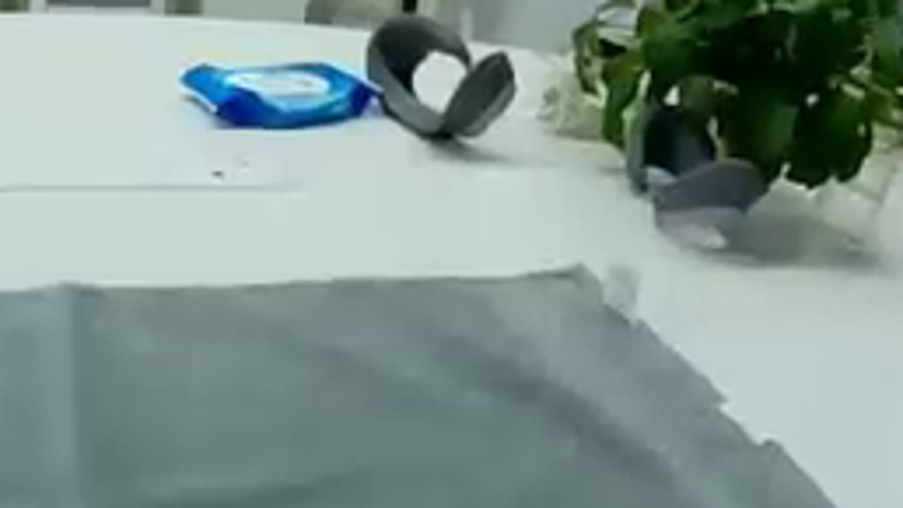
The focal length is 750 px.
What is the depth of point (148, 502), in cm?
27.3
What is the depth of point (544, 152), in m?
0.773
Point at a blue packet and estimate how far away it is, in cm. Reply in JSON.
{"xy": [309, 92], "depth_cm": 72.0}
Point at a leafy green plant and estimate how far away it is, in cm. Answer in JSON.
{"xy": [782, 57], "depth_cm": 59.4}
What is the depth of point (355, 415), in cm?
34.4
